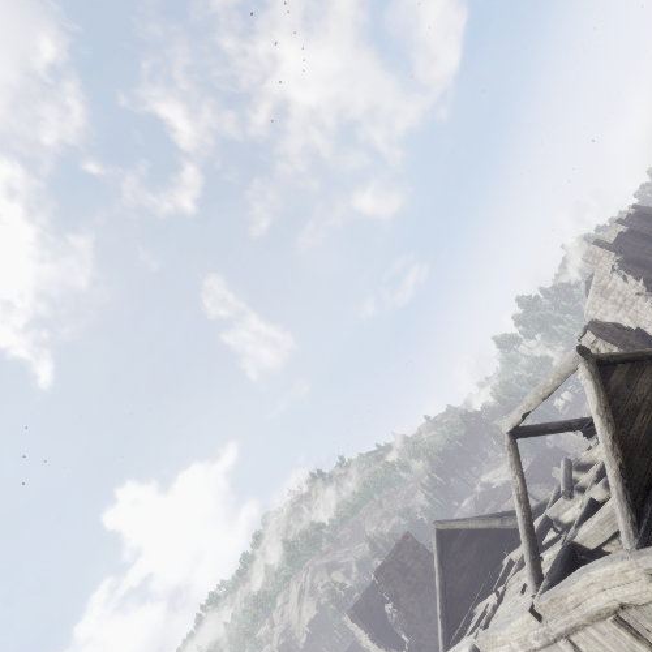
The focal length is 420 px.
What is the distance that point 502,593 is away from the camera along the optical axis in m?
16.8

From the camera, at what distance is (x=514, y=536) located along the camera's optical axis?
23.0 metres

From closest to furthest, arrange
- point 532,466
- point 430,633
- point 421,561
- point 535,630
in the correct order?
1. point 535,630
2. point 430,633
3. point 421,561
4. point 532,466

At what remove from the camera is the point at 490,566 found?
71.8ft

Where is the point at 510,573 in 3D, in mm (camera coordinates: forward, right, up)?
(17482, 7104, -9628)

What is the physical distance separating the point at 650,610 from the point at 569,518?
9.80 metres

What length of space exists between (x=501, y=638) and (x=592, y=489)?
18.3 ft

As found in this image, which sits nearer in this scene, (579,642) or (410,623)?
(579,642)

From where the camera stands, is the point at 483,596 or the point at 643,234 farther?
the point at 643,234

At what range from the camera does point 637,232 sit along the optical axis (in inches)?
1261

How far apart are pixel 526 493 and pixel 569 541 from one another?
5.34ft

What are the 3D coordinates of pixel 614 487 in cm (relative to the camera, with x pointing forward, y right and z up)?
(1015, 641, -358)

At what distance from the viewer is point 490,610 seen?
16.4 m

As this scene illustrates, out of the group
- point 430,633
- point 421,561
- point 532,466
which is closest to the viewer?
point 430,633

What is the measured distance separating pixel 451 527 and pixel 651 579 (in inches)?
570

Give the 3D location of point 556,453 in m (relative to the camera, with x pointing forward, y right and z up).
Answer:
(53.39, 27.21, -15.05)

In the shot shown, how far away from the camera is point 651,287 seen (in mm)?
26156

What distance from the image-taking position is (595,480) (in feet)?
51.1

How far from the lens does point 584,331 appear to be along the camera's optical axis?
1869cm

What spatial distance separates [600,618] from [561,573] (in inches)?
94.3

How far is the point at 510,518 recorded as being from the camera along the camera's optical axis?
2105cm

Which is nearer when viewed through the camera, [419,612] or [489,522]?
[489,522]

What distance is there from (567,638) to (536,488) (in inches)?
1351
